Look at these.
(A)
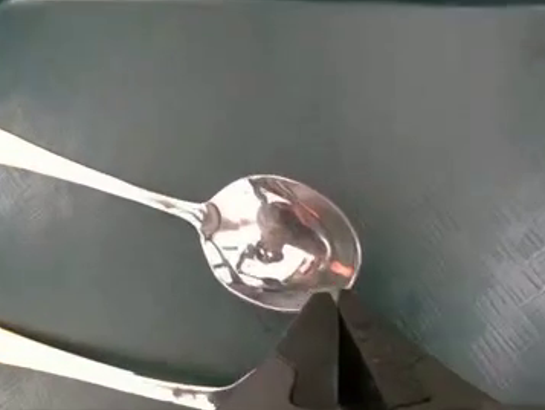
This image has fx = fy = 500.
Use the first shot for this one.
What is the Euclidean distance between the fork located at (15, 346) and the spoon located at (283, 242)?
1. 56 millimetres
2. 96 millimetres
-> 2. 96 millimetres
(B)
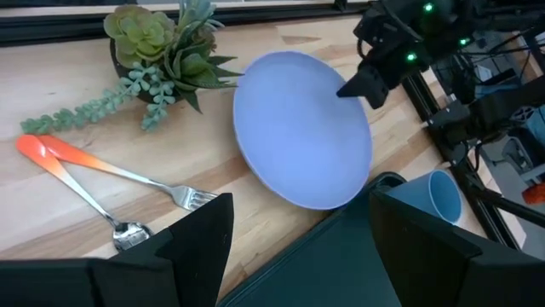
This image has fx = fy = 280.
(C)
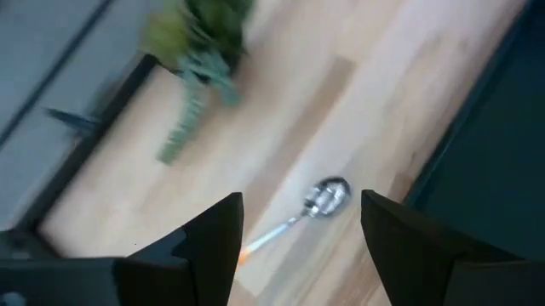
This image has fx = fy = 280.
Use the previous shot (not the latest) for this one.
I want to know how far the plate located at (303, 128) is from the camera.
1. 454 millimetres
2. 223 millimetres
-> 1. 454 millimetres
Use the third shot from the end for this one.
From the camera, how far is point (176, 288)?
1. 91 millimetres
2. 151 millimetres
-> 2. 151 millimetres
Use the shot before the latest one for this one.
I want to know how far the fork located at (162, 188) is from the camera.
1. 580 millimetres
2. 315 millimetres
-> 2. 315 millimetres
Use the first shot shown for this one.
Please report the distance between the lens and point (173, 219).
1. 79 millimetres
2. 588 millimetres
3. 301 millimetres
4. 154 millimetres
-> 4. 154 millimetres
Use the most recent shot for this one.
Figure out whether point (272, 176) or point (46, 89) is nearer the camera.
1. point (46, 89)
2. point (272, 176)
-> 2. point (272, 176)
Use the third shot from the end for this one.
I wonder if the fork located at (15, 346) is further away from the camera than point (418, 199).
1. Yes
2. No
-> 1. Yes
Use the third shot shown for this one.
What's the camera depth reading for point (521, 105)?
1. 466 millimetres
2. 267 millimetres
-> 2. 267 millimetres
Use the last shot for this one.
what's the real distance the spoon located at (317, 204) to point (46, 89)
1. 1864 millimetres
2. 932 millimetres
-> 1. 1864 millimetres
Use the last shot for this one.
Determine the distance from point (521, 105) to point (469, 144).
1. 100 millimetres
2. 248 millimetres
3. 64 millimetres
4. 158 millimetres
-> 3. 64 millimetres
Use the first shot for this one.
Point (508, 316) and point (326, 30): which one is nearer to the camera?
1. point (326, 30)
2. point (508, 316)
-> 2. point (508, 316)
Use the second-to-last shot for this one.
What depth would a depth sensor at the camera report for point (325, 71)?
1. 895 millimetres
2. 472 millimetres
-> 2. 472 millimetres
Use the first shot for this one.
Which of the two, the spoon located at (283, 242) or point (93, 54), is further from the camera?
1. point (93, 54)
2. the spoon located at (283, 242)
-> 1. point (93, 54)
